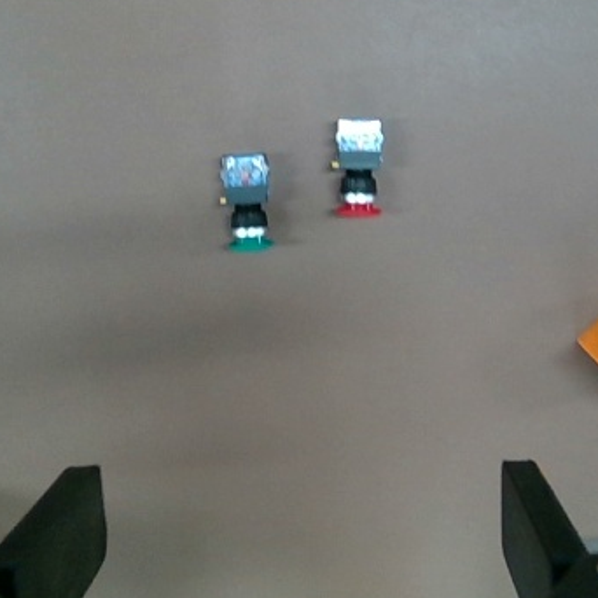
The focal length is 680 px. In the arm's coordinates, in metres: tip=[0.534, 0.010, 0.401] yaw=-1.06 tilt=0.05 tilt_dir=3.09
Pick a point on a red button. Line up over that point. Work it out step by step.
Red button: pixel (357, 172)
Spot straight below the gripper: (345, 220)
Error right in the picture ≈ 0.011 m
Error up in the picture ≈ 0.042 m
Picture right, in the arm's axes = (cos(yaw), sin(yaw)) = (cos(-1.06), sin(-1.06)) = (0.489, -0.872)
Picture up, in the arm's axes = (-sin(yaw), cos(yaw)) = (0.872, 0.489)
Move = error right · picture right + error up · picture up = 0.011 · (0.489, -0.872) + 0.042 · (0.872, 0.489) = (0.042, 0.011) m
New position = tip + move = (0.534, 0.010) + (0.042, 0.011) = (0.576, 0.021) m
Length of the move = √(0.042² + 0.011²) = 0.043 m
Lined up to begin with (within 0.02 m)? 0.043 ≥ 0.02, so no
